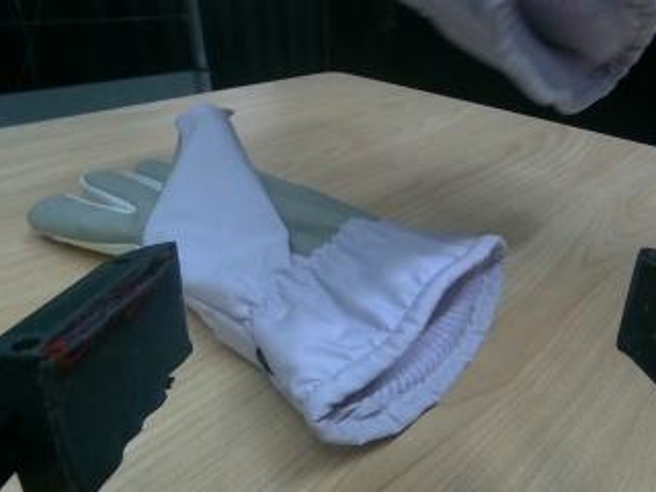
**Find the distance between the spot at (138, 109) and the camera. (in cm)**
Depth: 49.6 centimetres.

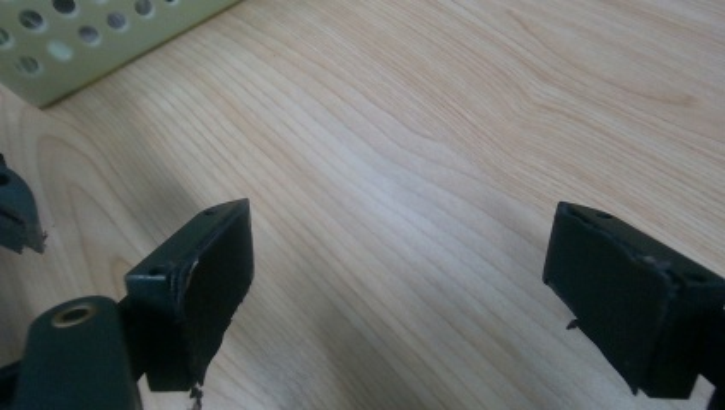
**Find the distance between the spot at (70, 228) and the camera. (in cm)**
Depth: 15.4 centimetres.

